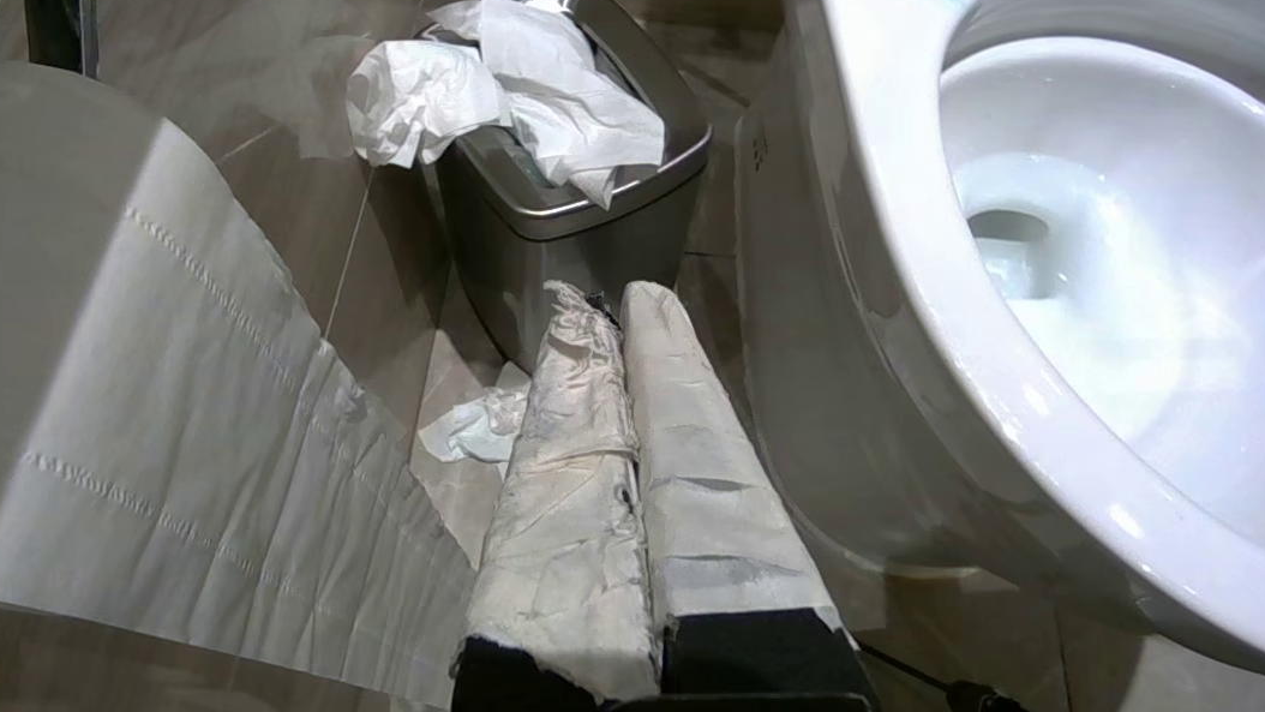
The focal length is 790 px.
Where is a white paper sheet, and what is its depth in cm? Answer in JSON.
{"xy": [84, 438], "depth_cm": 14.5}
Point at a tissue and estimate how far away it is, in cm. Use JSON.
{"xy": [425, 93], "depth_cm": 55.6}
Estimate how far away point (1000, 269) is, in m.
0.595
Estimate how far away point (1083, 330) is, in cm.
53.3
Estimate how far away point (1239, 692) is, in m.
0.662
